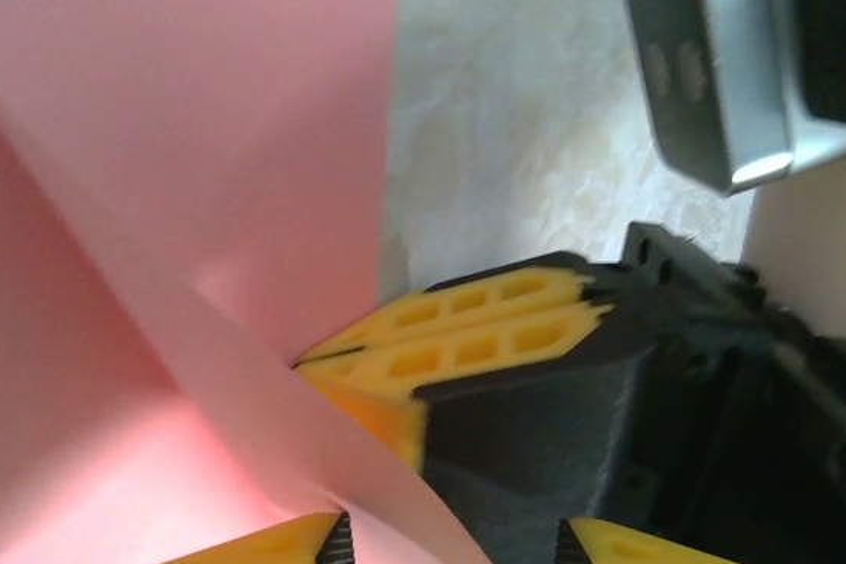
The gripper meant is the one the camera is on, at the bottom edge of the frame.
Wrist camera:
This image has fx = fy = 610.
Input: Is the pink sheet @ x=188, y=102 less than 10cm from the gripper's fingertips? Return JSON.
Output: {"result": true}
